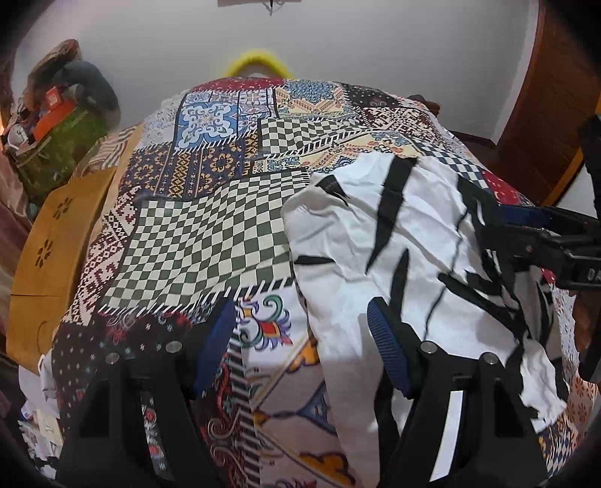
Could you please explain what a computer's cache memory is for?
Cache memory keeps frequently used data close to the processor so it can be reached quickly.

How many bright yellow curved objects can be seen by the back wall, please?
There is one bright yellow curved object by the back wall.

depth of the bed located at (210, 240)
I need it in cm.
24.8 cm

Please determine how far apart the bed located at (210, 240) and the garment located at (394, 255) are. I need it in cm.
19.6 cm

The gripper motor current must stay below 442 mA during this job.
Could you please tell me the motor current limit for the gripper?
442 mA

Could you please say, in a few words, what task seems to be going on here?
Handling or folding a garment

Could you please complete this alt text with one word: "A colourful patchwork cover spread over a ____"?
Bed

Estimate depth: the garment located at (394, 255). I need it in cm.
14.0 cm

